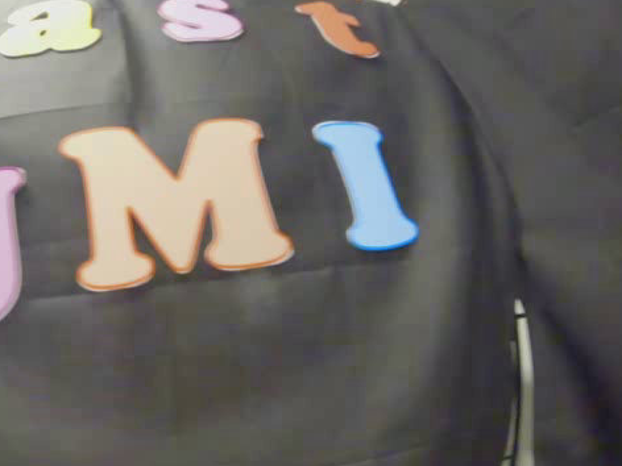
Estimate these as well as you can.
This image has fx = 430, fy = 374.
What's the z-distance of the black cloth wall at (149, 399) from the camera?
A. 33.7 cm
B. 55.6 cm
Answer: B
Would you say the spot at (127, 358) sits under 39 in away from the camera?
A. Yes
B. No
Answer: A
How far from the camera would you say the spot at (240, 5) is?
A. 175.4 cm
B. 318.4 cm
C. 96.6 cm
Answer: C
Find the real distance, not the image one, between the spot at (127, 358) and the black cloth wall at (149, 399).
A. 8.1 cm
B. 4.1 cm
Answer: A
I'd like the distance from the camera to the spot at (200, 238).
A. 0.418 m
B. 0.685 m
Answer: B
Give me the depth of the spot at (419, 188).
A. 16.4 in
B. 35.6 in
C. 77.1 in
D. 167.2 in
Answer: B
